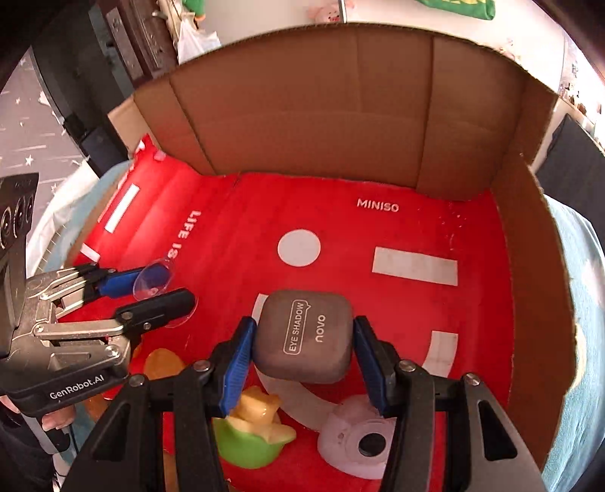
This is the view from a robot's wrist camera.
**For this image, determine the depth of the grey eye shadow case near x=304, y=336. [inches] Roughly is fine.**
~4 in.

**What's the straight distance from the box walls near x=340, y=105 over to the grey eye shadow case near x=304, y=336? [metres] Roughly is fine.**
~0.15 m.

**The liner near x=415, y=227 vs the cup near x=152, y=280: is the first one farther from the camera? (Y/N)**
Y.

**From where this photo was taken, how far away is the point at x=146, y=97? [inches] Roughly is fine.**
~6 in.

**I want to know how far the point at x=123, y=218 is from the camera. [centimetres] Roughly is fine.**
~19 cm.

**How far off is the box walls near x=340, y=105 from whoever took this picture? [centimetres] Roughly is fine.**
~13 cm.

